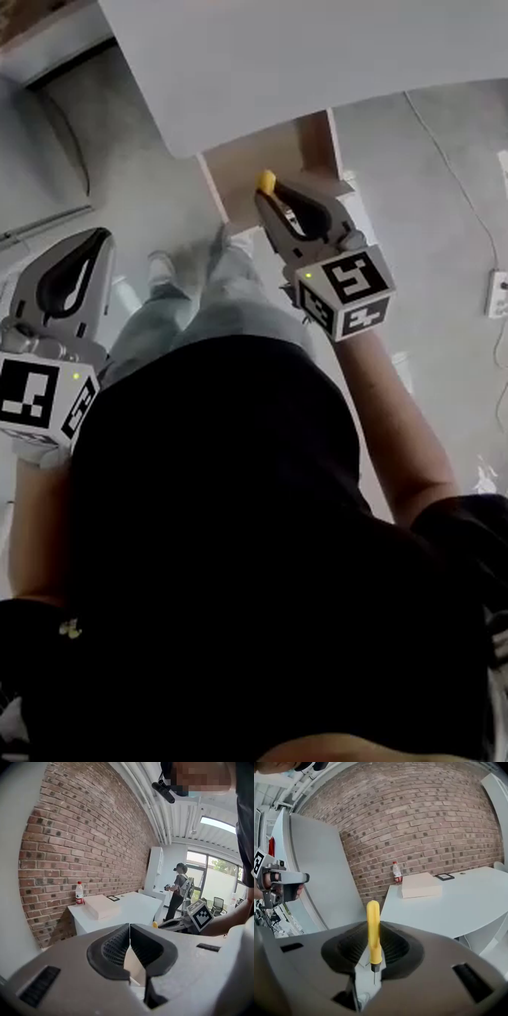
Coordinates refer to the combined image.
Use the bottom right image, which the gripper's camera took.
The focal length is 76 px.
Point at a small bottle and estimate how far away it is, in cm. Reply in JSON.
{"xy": [396, 872], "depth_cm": 67.8}
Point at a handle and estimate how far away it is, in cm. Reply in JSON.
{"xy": [373, 926], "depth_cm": 10.8}
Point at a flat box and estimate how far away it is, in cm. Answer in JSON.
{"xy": [420, 886], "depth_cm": 42.7}
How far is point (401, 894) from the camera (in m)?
0.540
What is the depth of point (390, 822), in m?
0.597
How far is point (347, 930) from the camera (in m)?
0.079
